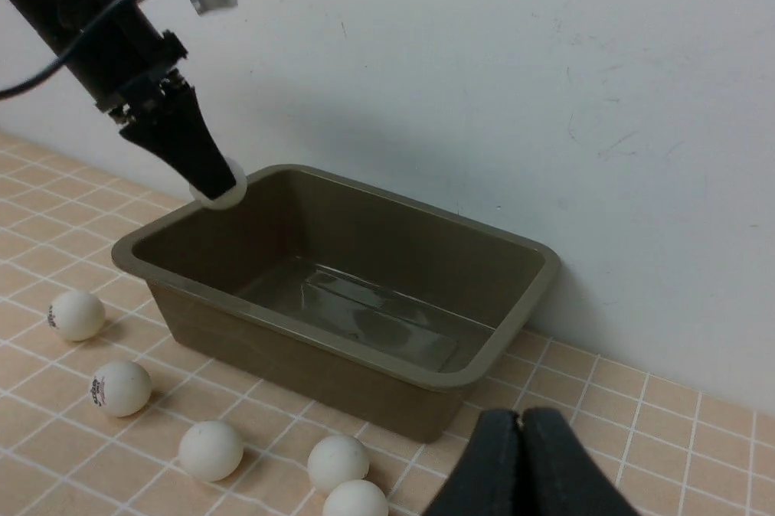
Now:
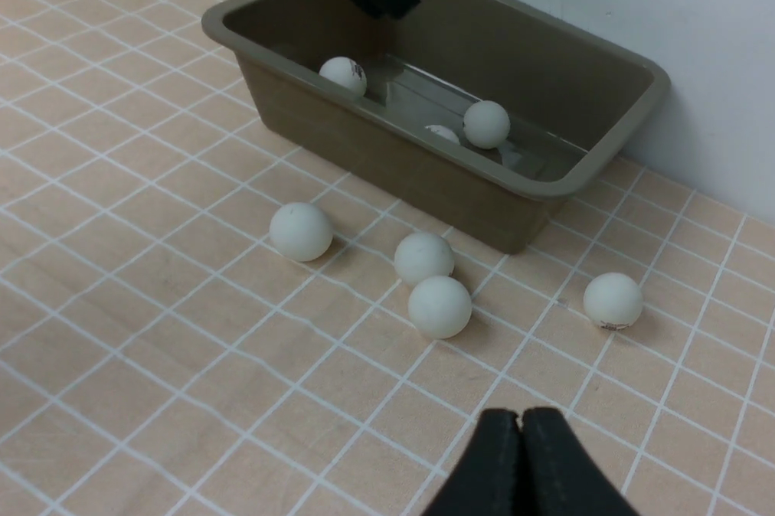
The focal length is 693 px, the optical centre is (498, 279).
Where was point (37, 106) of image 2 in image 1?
out of view
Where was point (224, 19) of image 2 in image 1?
[133, 249]
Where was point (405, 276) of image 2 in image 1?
[319, 484]
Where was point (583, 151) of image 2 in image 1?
[490, 329]
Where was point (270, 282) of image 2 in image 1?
[180, 508]
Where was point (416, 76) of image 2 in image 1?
[328, 274]
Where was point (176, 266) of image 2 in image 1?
[81, 503]
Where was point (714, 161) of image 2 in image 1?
[612, 327]
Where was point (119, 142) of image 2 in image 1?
[25, 376]
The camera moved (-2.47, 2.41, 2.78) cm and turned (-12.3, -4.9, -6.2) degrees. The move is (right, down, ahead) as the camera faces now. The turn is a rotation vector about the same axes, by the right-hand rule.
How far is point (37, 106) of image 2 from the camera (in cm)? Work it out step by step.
In image 1: out of view, so can't triangulate
Depth: about 53.2 cm
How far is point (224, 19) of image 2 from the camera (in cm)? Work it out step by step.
In image 1: (133, 249)
Lens distortion: small
With the camera's turn undone = (133, 249) rotated by (12.3, 4.9, 6.2) degrees = (207, 64)
Shift in y = 64 - 19 = 45 px
Pixels from centre = 64 - 279 = -215 px
Depth = (focal length * move down - pixels from centre * move ahead) / shift = (693 * 2.41 - (-215) * 2.78) / 45 = (1670.13 - (-597.7)) / 45 = 2267.83 / 45 = 50.4 cm
